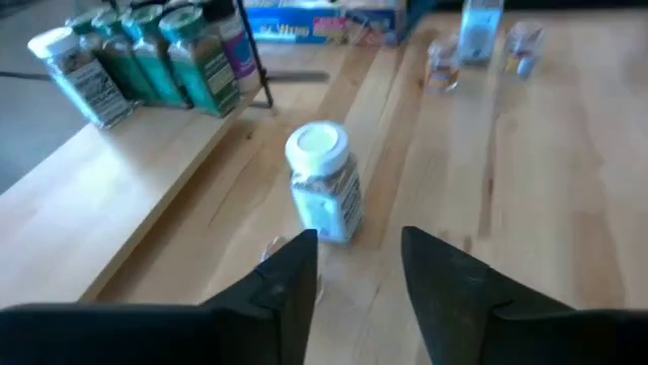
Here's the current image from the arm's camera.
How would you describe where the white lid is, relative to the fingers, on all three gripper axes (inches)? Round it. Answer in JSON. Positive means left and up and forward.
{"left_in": 1, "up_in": 0, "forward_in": 5}
